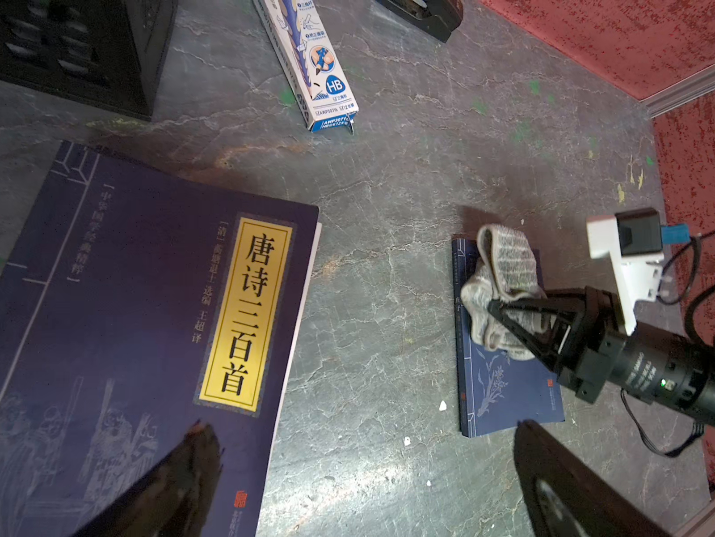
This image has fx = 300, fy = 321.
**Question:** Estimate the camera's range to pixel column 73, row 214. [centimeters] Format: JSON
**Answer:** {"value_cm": 15.4}

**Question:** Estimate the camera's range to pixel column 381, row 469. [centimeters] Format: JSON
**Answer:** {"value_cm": 25.8}

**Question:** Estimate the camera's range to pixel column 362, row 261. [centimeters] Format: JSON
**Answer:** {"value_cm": 27.5}

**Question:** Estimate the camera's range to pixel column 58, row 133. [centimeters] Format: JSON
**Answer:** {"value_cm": 19.3}

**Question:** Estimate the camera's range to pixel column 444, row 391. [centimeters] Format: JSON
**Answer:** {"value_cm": 29.7}

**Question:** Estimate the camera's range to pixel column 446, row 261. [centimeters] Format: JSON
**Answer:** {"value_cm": 31.9}

